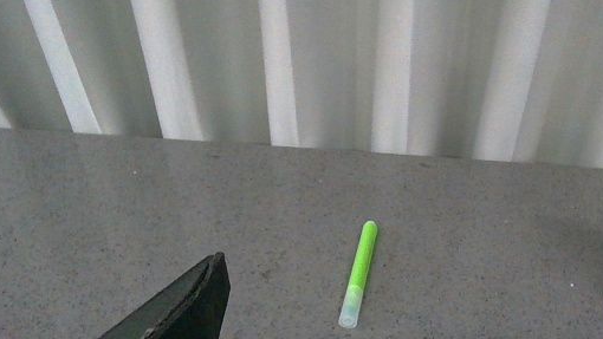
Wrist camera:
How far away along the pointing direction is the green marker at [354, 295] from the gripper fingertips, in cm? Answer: 23.4 centimetres
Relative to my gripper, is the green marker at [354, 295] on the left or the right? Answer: left
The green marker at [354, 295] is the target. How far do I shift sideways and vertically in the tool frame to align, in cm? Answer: left by 2.4 centimetres; down by 23.4 centimetres
